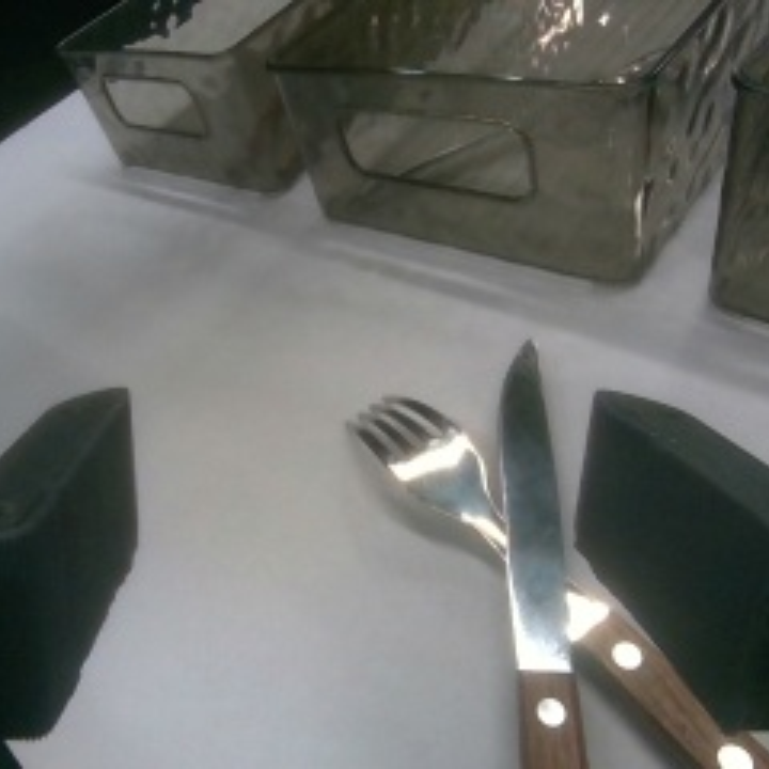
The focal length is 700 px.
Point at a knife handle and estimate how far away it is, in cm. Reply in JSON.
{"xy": [552, 712], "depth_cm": 15.3}
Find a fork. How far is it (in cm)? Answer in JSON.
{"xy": [421, 443], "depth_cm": 21.2}
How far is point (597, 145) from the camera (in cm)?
20.9
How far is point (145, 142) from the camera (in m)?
0.406
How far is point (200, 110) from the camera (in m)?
0.347
